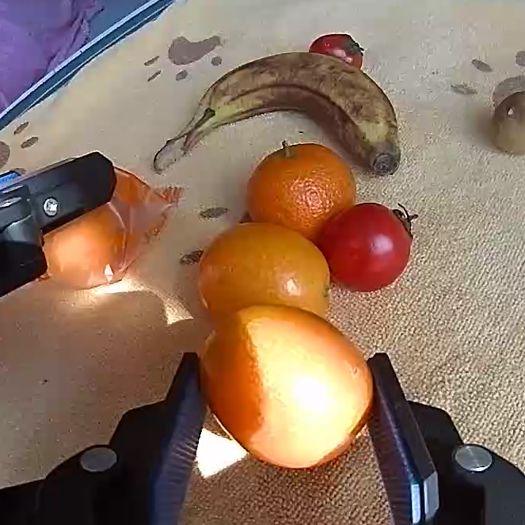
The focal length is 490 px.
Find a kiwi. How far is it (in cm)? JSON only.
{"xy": [523, 121], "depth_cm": 17.7}
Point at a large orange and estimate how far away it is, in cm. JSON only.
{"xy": [285, 385], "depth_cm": 9.9}
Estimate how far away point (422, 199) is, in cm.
18.9
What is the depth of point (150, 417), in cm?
9.0
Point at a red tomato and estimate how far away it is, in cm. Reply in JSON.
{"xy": [367, 246], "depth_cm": 15.4}
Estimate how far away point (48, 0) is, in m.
1.519
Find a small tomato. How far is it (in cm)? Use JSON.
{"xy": [336, 48], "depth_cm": 24.2}
